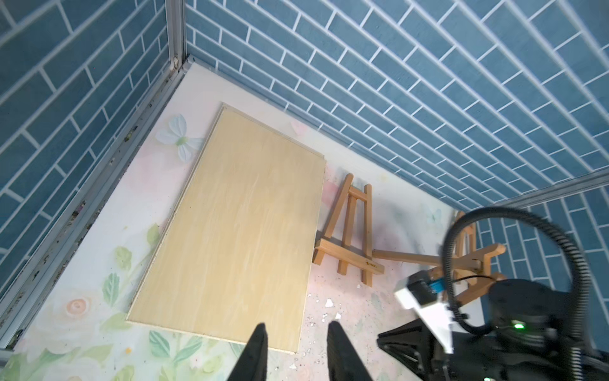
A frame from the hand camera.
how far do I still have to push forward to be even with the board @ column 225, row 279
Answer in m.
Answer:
~0.246 metres
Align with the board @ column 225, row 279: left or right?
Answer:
left
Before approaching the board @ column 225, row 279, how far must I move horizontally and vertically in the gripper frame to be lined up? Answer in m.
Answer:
left: 0.140 metres, down: 0.221 metres
